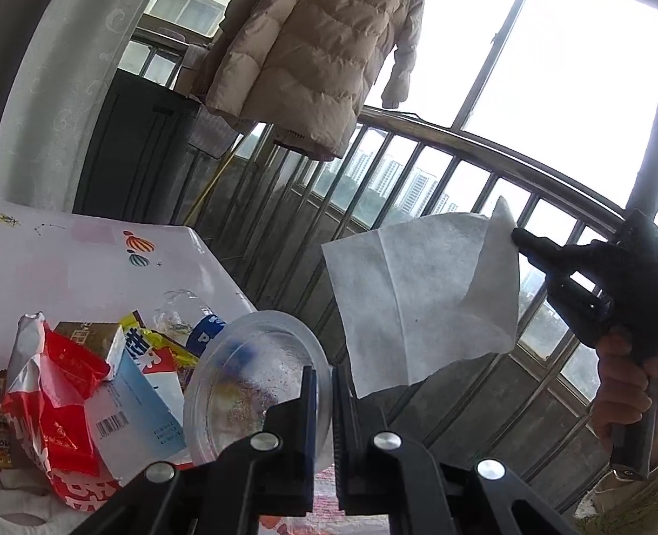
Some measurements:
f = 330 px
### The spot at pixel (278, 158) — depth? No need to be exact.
The camera sees the spot at pixel (278, 158) at a depth of 165 centimeters.

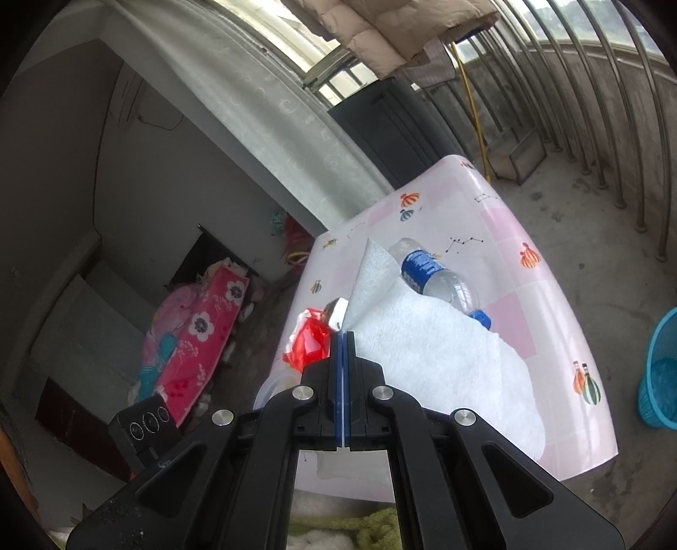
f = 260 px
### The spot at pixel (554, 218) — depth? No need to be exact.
The camera sees the spot at pixel (554, 218) at a depth of 74 centimeters.

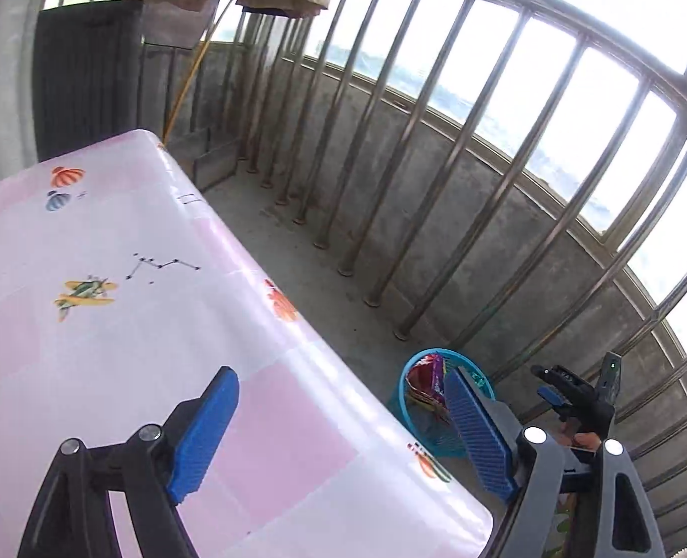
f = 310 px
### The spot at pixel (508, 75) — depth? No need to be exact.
The camera sees the spot at pixel (508, 75) at a depth of 48 centimeters.

